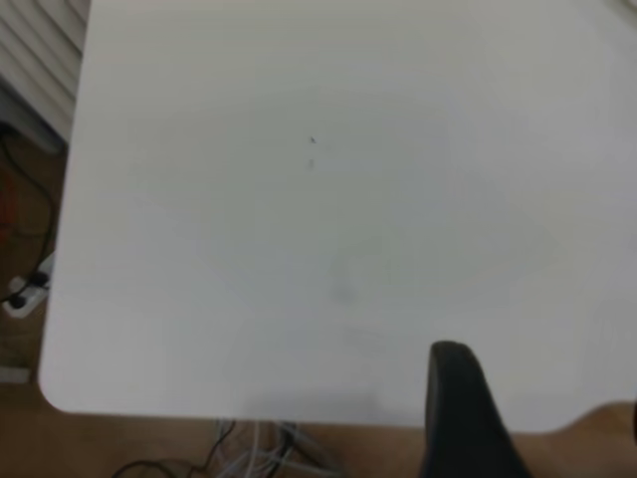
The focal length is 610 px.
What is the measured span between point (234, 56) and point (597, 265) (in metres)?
0.37

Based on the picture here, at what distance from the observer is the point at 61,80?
86.3 cm

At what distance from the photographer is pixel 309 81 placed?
556 millimetres

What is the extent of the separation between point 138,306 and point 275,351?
0.409ft

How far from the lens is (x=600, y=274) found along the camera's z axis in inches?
19.18

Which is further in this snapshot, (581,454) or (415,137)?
(581,454)

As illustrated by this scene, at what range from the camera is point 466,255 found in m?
0.50

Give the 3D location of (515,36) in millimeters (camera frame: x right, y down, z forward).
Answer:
(168, -186, 545)

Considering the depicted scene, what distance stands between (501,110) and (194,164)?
0.897 feet

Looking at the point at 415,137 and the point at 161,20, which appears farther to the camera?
the point at 161,20

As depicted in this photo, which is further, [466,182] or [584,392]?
[466,182]

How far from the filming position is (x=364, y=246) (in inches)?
20.21

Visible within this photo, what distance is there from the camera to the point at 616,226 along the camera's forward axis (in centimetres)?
49.5

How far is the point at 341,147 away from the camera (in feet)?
1.76

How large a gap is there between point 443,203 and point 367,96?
12.0 cm

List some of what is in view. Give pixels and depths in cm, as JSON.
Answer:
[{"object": "power strip", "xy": [25, 289], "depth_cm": 138.0}]

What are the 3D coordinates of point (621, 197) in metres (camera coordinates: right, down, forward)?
(0.241, -0.040, 0.500)

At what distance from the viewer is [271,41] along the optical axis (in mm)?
570
